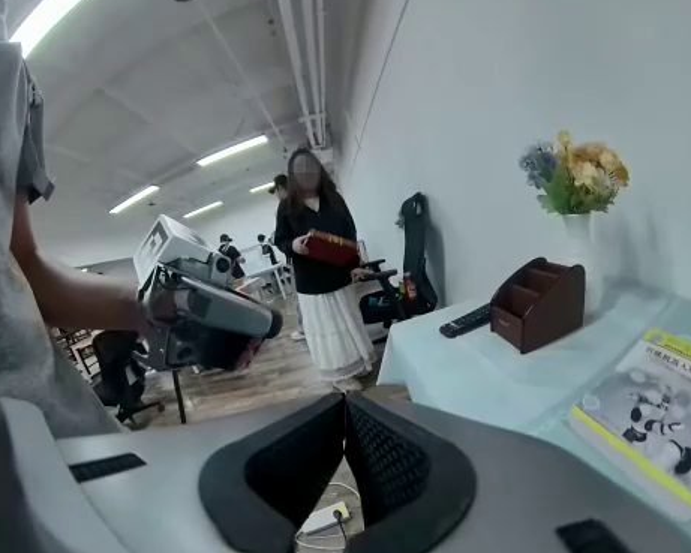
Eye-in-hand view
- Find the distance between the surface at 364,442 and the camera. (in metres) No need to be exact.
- Approximately 0.08 m
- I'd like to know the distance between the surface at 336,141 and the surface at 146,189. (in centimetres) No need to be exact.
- Approximately 366 cm
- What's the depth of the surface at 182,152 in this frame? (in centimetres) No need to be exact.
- Approximately 334 cm
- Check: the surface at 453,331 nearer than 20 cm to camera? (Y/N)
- N
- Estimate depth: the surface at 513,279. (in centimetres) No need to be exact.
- Approximately 38 cm
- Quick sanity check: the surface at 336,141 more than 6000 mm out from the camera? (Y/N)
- N
